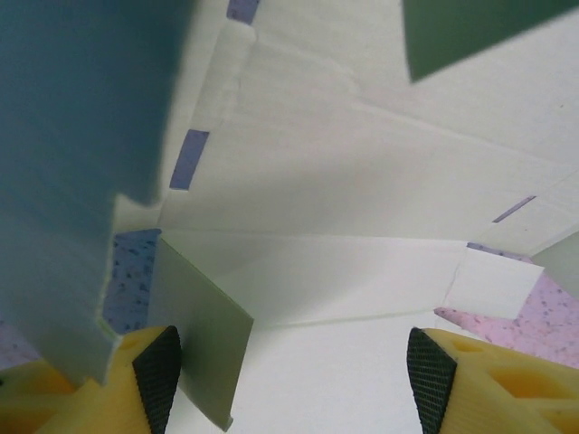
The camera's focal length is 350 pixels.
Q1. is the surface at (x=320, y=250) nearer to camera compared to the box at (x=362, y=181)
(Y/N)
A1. N.

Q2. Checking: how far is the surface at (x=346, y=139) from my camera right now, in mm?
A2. 103 millimeters.

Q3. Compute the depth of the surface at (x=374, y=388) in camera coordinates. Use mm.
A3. 174 millimeters.

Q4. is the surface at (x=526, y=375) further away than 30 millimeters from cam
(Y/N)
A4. Y.

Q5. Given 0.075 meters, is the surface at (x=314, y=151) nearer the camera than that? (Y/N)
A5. N.

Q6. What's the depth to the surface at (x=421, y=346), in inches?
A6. 3.4 inches.

